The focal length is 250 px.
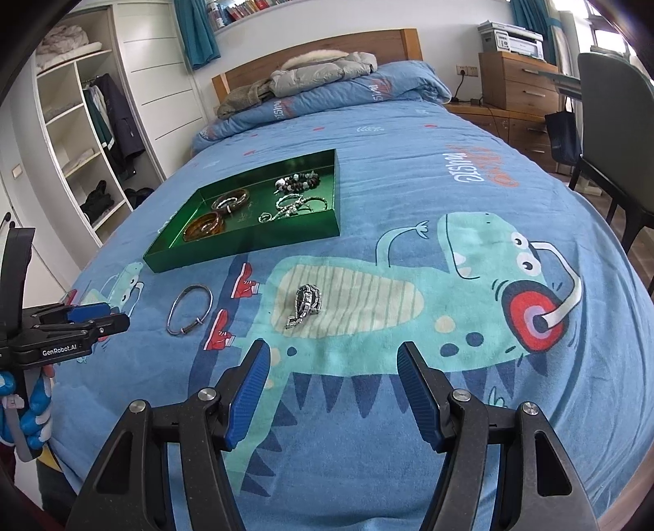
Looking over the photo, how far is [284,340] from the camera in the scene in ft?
0.665

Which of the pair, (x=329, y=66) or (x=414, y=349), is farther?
(x=329, y=66)

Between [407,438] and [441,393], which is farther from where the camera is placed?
[407,438]

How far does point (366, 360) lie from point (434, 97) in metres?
1.466

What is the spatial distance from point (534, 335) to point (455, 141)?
1.592 ft

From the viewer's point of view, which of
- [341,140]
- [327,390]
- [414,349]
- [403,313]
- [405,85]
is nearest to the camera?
[414,349]

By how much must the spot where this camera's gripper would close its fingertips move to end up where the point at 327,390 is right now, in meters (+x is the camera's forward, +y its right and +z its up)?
(0.037, -0.005, -0.042)

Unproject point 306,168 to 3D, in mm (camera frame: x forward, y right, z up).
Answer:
(433, -49, 203)

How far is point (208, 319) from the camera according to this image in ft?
0.779

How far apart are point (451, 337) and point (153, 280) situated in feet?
1.321

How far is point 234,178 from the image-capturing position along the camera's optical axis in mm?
443

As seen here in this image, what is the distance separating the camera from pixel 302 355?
189 mm

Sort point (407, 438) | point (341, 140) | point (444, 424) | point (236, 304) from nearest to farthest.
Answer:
point (444, 424), point (407, 438), point (236, 304), point (341, 140)

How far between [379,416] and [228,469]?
121 mm

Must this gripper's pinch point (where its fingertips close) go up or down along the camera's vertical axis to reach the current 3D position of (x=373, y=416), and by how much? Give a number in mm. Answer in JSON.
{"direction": "down", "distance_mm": 54}

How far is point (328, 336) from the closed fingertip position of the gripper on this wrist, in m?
0.067

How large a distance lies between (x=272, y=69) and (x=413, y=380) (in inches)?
81.60

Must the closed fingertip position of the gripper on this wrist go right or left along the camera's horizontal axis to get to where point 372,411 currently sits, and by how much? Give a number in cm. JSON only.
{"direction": "right", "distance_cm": 2.5}

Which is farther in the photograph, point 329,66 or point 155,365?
point 329,66

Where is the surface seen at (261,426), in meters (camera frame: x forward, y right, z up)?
(0.158, -0.053, -0.109)

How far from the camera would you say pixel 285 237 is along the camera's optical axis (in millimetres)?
280

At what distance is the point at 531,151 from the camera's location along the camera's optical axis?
1.170 m

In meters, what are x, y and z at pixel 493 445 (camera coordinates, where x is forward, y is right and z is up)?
(0.110, 0.102, -0.107)

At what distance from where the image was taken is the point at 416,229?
0.254m

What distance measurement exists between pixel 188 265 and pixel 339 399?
0.278 m

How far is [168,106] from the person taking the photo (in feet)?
4.079

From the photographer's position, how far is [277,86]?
1083 mm
